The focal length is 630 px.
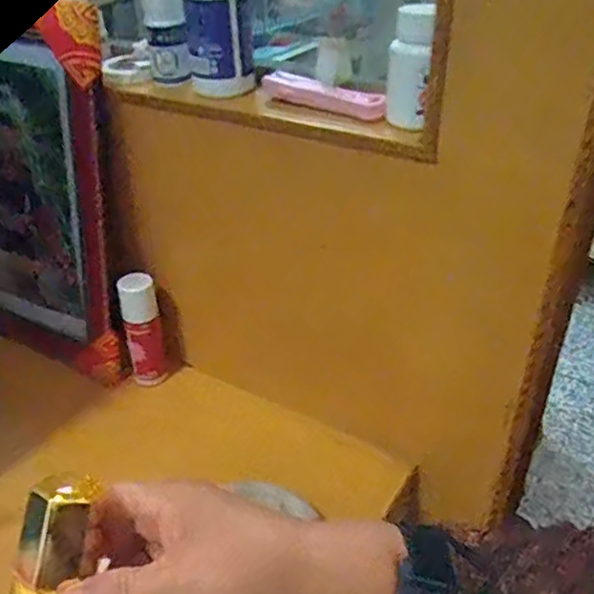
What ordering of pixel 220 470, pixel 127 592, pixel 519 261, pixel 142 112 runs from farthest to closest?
pixel 220 470 → pixel 142 112 → pixel 519 261 → pixel 127 592

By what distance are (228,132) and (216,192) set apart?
0.062 meters

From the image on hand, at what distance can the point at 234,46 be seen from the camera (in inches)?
19.07

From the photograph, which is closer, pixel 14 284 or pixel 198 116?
pixel 198 116

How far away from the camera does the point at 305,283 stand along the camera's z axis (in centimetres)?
56.3

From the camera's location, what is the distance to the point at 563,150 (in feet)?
1.259

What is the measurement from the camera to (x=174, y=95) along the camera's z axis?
1.718ft

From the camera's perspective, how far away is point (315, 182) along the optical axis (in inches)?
19.47

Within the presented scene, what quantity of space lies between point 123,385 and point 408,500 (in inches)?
11.85

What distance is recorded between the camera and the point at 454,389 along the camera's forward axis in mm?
511

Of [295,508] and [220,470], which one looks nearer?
[295,508]

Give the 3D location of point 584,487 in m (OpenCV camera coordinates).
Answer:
(0.576, 0.381, 1.265)

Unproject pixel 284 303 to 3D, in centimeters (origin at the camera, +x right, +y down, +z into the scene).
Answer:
(-1.2, 0.6, 58.5)

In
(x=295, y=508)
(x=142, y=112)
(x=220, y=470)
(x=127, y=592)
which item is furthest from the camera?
(x=220, y=470)

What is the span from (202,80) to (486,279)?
270 millimetres

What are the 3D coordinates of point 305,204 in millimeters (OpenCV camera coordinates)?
(7, -75, 516)

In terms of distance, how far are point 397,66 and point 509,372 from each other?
23.3cm

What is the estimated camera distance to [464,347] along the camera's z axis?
1.595 ft

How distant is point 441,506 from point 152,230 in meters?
0.367

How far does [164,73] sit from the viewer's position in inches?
20.66

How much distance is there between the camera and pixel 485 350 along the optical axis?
473mm

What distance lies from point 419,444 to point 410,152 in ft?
0.863

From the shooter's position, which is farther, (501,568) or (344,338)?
(344,338)
